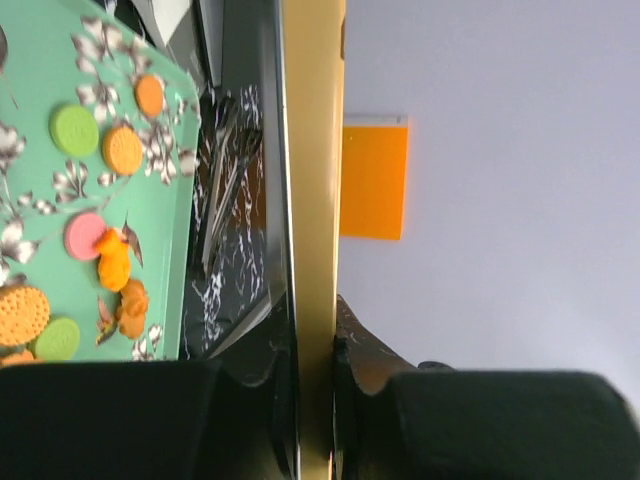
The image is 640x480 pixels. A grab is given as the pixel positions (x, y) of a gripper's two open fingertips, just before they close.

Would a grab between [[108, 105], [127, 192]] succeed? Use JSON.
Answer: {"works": true}

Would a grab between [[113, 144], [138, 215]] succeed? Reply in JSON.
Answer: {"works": false, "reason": "finger_hits_object"}

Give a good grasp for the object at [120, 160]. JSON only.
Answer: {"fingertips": [[116, 115], [121, 184]]}

